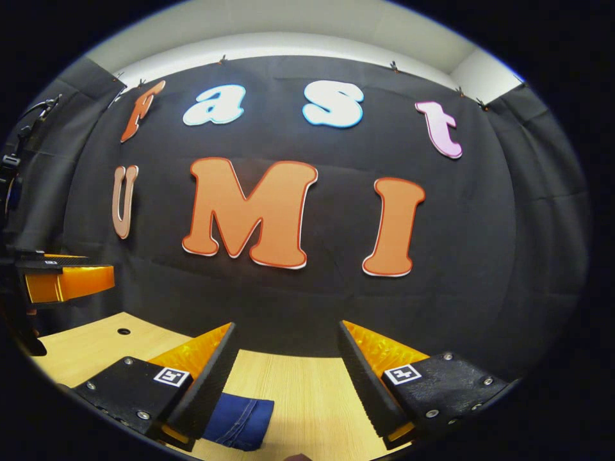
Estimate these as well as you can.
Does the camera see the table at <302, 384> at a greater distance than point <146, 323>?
no
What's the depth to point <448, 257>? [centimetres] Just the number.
58.4
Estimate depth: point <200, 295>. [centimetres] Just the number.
57.4
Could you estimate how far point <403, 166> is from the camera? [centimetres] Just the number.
55.4
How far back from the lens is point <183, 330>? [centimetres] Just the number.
59.0
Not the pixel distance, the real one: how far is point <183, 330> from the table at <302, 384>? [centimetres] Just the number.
49.4
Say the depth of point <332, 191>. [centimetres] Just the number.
55.1
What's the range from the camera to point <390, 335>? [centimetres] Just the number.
61.2
